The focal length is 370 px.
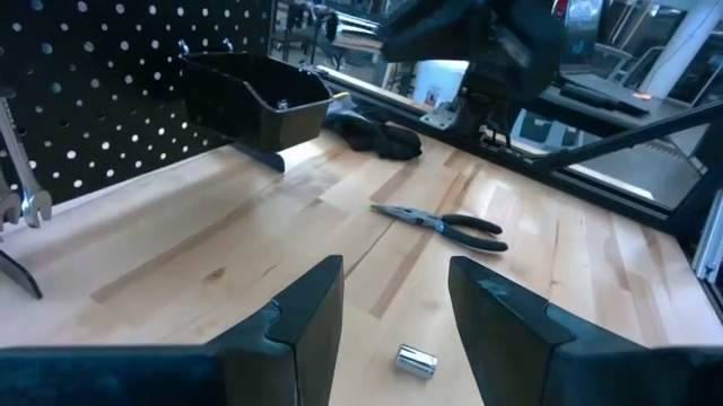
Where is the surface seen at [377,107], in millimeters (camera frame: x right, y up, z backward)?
(24, 185, -681)

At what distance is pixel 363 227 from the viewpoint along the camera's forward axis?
1.267 feet

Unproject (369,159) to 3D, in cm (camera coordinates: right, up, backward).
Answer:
(0.8, 6.7, -52.4)

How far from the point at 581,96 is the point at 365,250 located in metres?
0.926

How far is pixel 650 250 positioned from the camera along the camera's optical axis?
0.497 meters

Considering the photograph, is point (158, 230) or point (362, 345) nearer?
point (362, 345)

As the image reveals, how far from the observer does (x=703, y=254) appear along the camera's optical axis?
0.482 m

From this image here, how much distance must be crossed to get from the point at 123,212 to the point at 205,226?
6.9cm

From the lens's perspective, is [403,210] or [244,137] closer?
[244,137]

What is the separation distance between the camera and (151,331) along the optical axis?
0.770 feet

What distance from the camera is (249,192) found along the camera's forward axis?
1.277 ft

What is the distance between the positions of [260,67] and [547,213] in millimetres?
422

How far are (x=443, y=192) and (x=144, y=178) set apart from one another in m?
0.354

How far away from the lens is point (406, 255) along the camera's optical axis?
1.193 ft

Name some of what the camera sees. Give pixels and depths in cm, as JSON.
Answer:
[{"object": "short silver socket", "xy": [417, 361], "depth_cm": 25.7}]

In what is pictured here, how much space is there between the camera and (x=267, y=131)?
0.943 ft

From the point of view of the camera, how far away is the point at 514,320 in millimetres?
69

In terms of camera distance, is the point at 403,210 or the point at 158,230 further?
the point at 403,210
